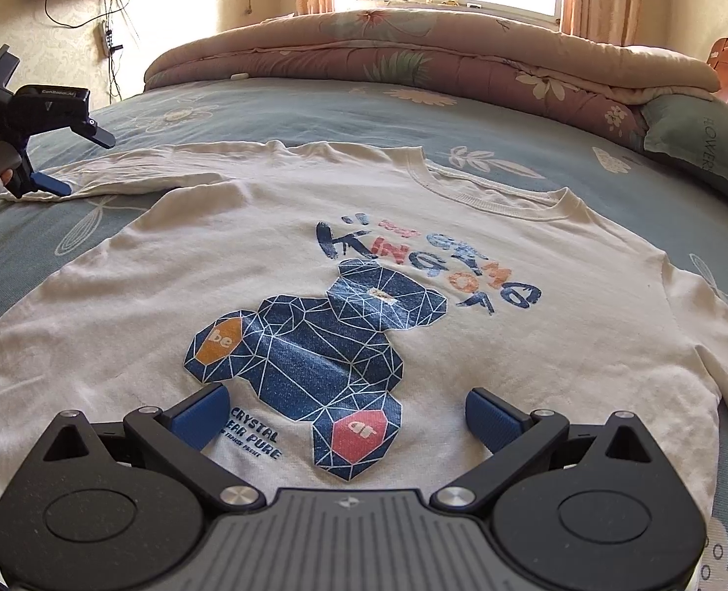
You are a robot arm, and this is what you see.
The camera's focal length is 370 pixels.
(1) Roughly how far is the surface at (41, 369) from the surface at (50, 320) in the actual scene? Answer in centimetres. A rough figure will do. Number only.
Solution: 4
(2) If I'm looking through this camera, how far away is the surface at (141, 149)? Answer in centimetres. A rough figure will do. Number only.
Solution: 38
(3) Looking at this photo, would you say the white long-sleeved shirt at pixel (361, 282) is nearer to the camera than the surface at (226, 150)? Write 1 for yes and 0 for no.
Solution: 1
(4) depth of the surface at (41, 369)
Answer in centimetres. A rough figure will do. Number only.
Solution: 14
